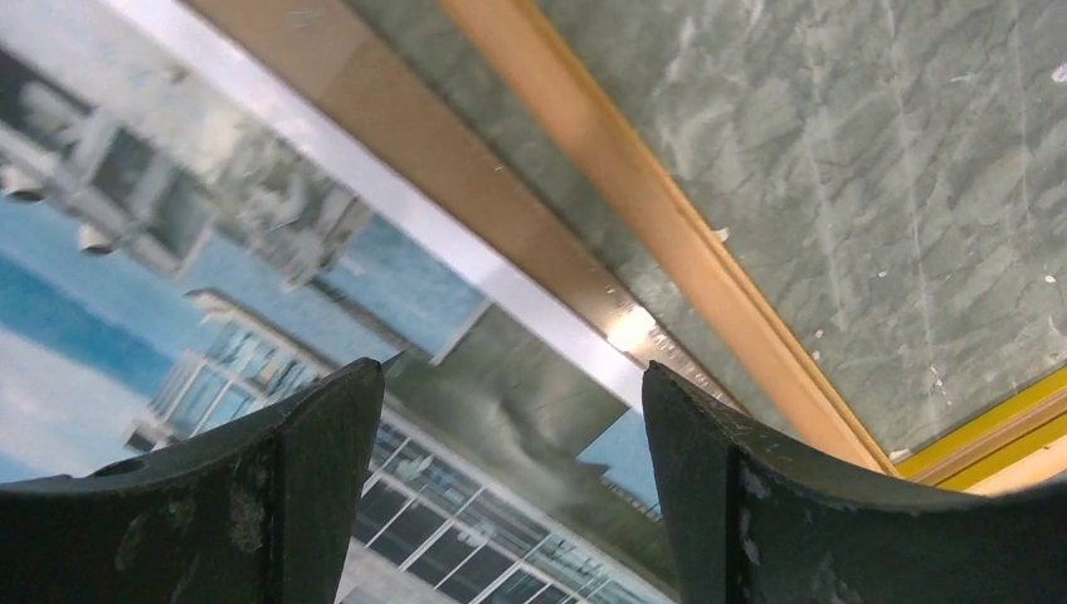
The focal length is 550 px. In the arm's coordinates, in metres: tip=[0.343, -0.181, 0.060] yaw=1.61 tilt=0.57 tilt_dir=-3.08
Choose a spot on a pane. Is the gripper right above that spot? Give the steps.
Pane: at (420, 521)
Where the gripper would land: (517, 317)
Error right in the image ≈ -0.040 m
Error up in the image ≈ -0.093 m
Image right, in the arm's axes = (cos(yaw), sin(yaw)) = (cos(1.61), sin(1.61)) = (-0.039, 0.999)
Image up, in the arm's axes = (-sin(yaw), cos(yaw)) = (-0.999, -0.039)
Move = error right × image right + error up × image up = -0.040 × (-0.039, 0.999) + (-0.093) × (-0.999, -0.039) = (0.094, -0.036) m
Goal = tip + move = (0.343, -0.181) + (0.094, -0.036) = (0.437, -0.217) m
Length of the move = √(0.094² + (-0.036)²) = 0.101 m
Lined up (within 0.02 m)? 0.101 ≥ 0.02, so no
